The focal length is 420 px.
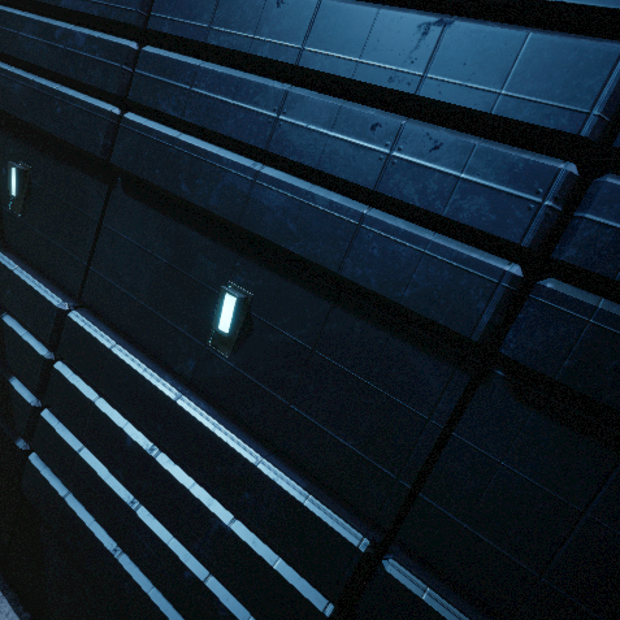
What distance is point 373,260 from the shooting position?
4.28 metres

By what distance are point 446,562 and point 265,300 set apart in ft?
11.4

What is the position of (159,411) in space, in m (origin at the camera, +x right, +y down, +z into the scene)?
(-2.09, 1.43, 5.76)

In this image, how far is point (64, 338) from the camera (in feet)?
22.5

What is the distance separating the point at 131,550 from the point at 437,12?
7763 millimetres

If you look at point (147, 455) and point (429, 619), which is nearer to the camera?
point (429, 619)

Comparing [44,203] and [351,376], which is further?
[44,203]

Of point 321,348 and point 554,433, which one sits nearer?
point 554,433

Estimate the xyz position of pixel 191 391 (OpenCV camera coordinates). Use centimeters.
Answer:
(-166, 117, 585)

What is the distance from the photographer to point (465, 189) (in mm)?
3860

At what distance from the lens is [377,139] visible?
4288mm

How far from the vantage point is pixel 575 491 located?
3539 millimetres

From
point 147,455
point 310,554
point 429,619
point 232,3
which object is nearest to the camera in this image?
point 429,619

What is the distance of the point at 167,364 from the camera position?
6001 millimetres

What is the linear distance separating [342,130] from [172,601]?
6.43m

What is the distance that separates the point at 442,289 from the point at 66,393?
20.2 feet

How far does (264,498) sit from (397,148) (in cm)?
416

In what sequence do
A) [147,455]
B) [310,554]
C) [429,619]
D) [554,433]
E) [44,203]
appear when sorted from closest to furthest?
1. [554,433]
2. [429,619]
3. [310,554]
4. [147,455]
5. [44,203]

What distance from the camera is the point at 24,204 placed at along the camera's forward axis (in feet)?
25.7

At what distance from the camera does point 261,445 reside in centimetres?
527

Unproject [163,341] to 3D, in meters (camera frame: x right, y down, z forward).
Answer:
(-2.12, 0.47, 6.05)

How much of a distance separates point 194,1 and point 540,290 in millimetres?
5472

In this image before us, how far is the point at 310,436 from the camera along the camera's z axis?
484cm
